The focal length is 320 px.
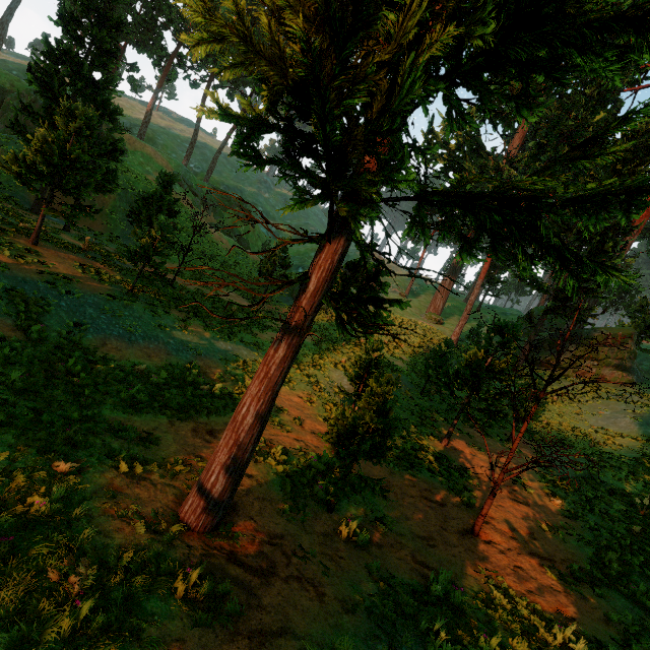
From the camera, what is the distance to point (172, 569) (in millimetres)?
4527

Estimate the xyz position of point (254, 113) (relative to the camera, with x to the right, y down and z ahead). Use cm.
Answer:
(-86, -257, 394)

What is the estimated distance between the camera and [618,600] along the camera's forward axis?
317 inches

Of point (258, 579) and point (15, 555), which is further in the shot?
point (258, 579)

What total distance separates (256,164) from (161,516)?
19.5 feet

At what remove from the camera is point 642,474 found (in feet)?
50.6

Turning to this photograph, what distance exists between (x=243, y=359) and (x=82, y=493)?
34.4 ft

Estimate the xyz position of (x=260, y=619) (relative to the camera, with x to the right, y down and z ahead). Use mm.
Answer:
(-871, 3972, 4391)

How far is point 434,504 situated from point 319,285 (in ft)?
26.9

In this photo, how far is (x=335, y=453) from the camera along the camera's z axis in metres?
7.92

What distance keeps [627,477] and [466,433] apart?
22.8 feet

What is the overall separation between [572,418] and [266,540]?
83.0 ft

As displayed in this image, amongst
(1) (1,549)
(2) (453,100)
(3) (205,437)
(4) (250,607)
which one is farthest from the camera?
(3) (205,437)

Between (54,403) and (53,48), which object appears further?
(53,48)

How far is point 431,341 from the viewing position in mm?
32219

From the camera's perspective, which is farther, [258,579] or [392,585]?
[392,585]

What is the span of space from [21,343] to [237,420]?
26.1 ft

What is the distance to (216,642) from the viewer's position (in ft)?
12.6

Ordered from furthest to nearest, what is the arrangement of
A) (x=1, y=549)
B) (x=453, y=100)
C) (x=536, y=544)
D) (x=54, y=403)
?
(x=536, y=544) > (x=54, y=403) > (x=453, y=100) > (x=1, y=549)

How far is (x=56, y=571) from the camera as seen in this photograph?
148 inches

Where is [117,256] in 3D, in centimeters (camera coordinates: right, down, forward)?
(-1273, -420, 1992)

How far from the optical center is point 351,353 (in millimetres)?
20984

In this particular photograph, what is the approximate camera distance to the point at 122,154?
20641mm
